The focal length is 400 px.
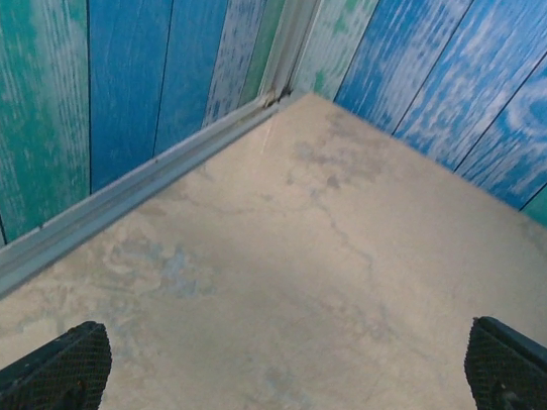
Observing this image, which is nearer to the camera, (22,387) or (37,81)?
(22,387)

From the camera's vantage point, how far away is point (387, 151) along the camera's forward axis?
486 millimetres

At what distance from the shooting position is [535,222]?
471 millimetres

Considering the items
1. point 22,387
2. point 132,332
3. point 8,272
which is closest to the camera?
point 22,387

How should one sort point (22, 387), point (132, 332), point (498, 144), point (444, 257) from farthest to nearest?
point (498, 144) → point (444, 257) → point (132, 332) → point (22, 387)

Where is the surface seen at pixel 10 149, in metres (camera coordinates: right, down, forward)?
(-0.179, -0.037, 0.271)

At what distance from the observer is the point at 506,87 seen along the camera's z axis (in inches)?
17.29

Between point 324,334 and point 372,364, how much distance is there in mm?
40

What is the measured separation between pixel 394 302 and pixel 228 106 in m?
0.32

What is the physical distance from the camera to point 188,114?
17.35 inches

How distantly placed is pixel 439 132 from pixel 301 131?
0.18 m

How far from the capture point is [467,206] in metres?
0.46

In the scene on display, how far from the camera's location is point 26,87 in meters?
0.25

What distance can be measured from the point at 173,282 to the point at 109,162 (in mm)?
149

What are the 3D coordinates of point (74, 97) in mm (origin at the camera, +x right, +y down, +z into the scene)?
(-145, -79, 290)

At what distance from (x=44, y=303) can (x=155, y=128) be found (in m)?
0.21

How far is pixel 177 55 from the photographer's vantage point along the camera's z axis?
363mm

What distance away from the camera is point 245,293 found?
11.62 inches

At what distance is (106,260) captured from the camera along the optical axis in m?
0.28

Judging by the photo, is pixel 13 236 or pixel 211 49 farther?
pixel 211 49

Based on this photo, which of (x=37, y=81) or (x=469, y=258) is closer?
(x=37, y=81)

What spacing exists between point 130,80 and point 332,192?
0.21 m

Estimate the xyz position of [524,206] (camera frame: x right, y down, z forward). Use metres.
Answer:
(0.320, 0.002, 0.490)
